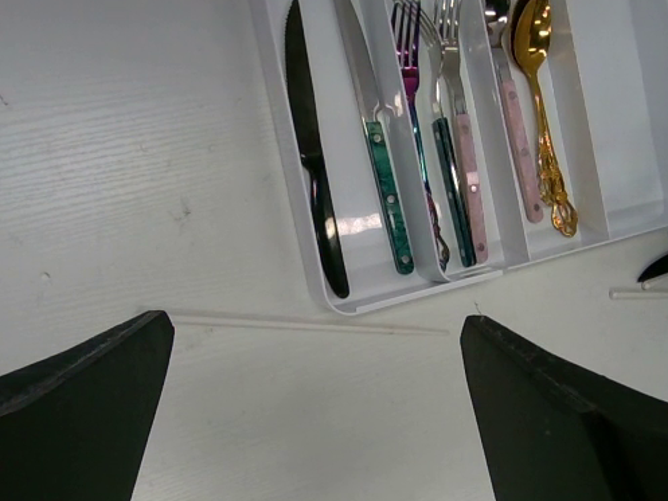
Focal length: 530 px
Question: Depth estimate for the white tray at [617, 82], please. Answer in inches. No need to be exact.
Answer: 18 inches

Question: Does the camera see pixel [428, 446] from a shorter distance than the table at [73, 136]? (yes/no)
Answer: no

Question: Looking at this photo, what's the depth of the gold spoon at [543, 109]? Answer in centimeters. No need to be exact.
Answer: 43 centimeters

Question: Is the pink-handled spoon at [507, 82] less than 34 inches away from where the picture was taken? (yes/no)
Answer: yes

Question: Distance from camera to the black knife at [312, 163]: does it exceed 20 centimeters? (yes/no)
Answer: yes

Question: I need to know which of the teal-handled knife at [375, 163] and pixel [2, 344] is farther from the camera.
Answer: the teal-handled knife at [375, 163]

